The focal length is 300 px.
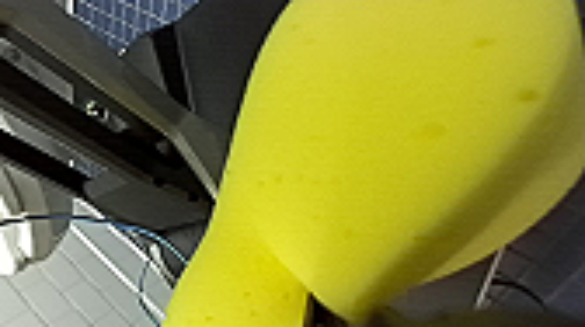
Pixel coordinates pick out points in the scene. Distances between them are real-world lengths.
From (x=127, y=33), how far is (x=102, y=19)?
0.12 meters

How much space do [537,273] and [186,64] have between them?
687 mm

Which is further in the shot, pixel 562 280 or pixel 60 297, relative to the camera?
pixel 60 297

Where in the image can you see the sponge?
[391,151]

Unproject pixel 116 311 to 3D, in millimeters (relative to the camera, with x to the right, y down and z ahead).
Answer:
(-530, 460, 955)

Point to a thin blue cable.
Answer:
(130, 227)

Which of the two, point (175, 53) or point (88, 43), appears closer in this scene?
point (88, 43)

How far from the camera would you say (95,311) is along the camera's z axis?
93.5 cm

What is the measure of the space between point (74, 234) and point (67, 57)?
118.0cm

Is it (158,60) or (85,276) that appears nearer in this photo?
(158,60)

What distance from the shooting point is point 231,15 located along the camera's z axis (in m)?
0.39

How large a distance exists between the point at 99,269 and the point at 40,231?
59.2 centimetres

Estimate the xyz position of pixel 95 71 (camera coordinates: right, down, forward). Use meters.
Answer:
(-0.131, -0.066, 0.210)

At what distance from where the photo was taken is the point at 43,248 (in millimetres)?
574

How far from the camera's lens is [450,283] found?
27.9cm

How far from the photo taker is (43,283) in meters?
0.95

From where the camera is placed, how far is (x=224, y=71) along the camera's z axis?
1.343 feet

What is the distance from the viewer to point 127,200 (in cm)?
27.0

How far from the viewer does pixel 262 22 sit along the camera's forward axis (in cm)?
35.9
